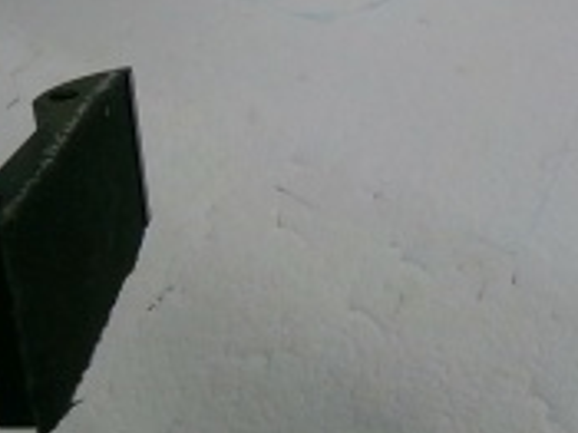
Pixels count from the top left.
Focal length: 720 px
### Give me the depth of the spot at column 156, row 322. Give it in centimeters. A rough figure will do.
17 cm.

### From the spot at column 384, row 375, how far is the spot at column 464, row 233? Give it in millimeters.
The distance is about 45 mm.

